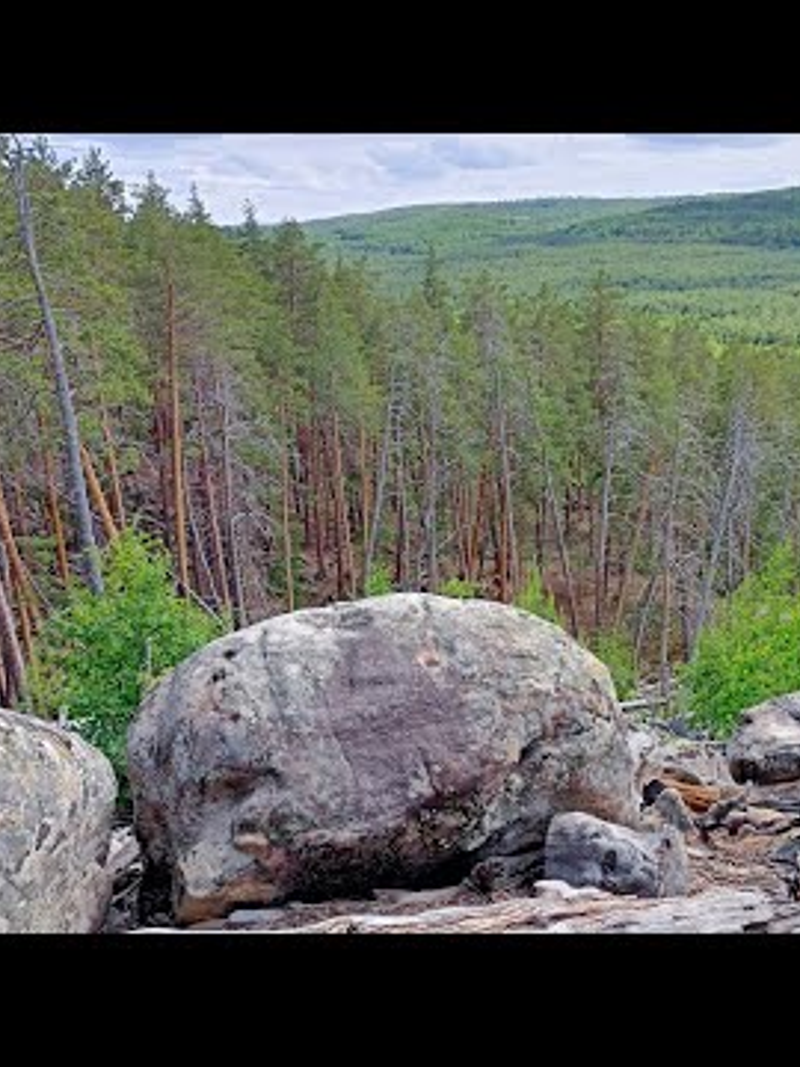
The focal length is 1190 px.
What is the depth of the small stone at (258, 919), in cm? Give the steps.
Edges: (223, 920), (285, 916)
True size ≈ 24.0 cm
Size in the image = √((285 − 223)² + (920 − 916)²) = 62 px
Distance from the camera = focal length × true size ÷ size in the image = 1190 × 24.0 ÷ 62 = 460.6 cm
